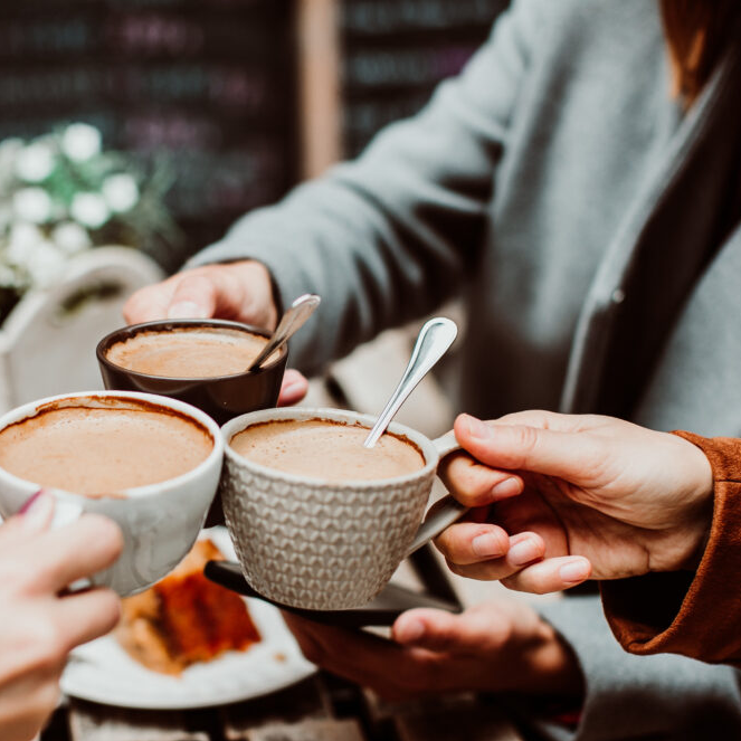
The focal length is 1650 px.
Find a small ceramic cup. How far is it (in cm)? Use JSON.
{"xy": [329, 519], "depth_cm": 74.1}
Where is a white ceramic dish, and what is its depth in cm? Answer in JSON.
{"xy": [196, 680], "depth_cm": 94.5}
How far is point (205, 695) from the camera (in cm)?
93.0
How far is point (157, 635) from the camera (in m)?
0.964
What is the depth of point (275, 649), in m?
0.976
